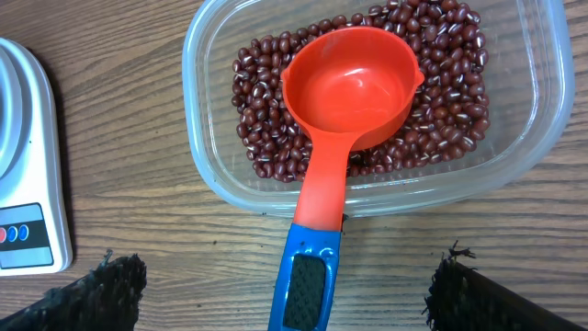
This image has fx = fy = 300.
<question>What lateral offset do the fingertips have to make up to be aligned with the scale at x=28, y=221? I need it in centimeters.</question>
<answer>Relative to the jaws, the side-to-side position of the scale at x=28, y=221 is 22.8 centimeters left.</answer>
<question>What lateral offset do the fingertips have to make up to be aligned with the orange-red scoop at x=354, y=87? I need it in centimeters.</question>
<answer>Relative to the jaws, the side-to-side position of the orange-red scoop at x=354, y=87 is 3.5 centimeters right.</answer>
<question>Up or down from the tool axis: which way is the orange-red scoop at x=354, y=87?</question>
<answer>In the gripper's frame, pointing straight at the orange-red scoop at x=354, y=87 requires the gripper to move up.</answer>
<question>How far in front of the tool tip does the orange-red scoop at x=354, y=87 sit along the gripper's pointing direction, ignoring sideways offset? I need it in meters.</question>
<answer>Depth-wise, along the approach, the orange-red scoop at x=354, y=87 lies in front of the fingers by 0.100 meters.</answer>
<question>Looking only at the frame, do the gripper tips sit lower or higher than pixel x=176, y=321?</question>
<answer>In the frame, the gripper tips appear higher than pixel x=176, y=321.</answer>
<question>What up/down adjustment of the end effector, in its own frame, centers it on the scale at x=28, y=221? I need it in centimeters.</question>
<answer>In the tool frame, the vertical correction needed to align with the scale at x=28, y=221 is 7.9 centimeters down.</answer>
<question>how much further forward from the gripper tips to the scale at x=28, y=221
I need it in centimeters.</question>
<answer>The forward distance from the fingertips along the gripper's pointing direction to the scale at x=28, y=221 is 13.8 centimeters.</answer>
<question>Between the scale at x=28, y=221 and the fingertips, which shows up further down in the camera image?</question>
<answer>The fingertips are further down in the camera image.</answer>
